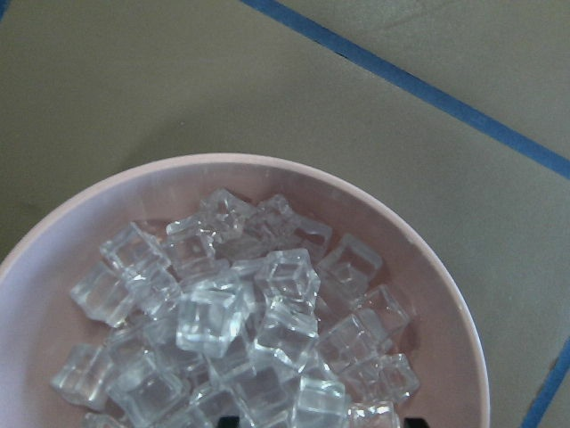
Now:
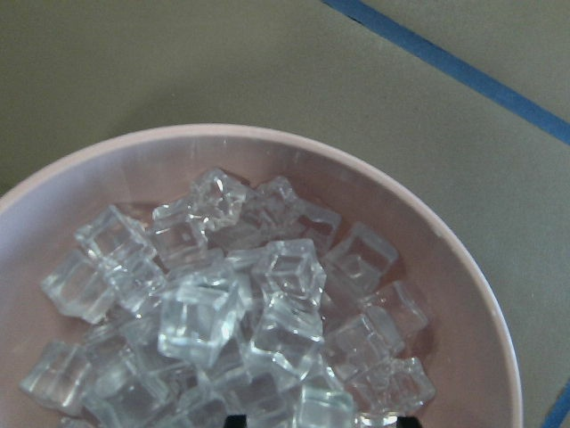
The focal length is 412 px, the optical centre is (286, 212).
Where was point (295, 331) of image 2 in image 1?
[293, 328]
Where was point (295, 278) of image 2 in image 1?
[293, 283]
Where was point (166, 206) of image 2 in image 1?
[177, 222]
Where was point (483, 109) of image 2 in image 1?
[458, 131]
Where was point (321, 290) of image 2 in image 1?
[315, 294]
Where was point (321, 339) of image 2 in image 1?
[316, 335]
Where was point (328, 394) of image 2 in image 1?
[323, 384]
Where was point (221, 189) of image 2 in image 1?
[227, 206]
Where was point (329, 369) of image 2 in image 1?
[324, 364]
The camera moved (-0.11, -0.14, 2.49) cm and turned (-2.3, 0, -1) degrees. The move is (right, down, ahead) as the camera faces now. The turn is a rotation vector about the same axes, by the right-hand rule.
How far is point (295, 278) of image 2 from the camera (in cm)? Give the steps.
In image 1: (293, 283)
Lens distortion: small
Without the rotation = (293, 283) rotated by (2.3, 0, 1) degrees = (292, 266)
Parallax in y = 266 - 278 = -12 px
Pixels from centre = 266 - 212 = 54 px
Depth = (focal length * move down - pixels from centre * move ahead) / parallax = (412 * (-0.14) - 54 * 2.49) / (-12) = (-57.68 - 134.46) / (-12) = -192.14 / (-12) = 16.0 cm
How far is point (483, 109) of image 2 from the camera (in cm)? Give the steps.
In image 1: (458, 131)
Lens distortion: small
Without the rotation = (458, 131) rotated by (2.3, 0, 1) degrees = (461, 117)
Parallax in x = 461 - 483 = -22 px
Pixels from centre = 461 - 286 = 175 px
Depth = (focal length * move right - pixels from centre * move ahead) / parallax = (412 * (-0.11) - 175 * 2.49) / (-22) = (-45.32 - 435.75) / (-22) = -481.07 / (-22) = 21.9 cm
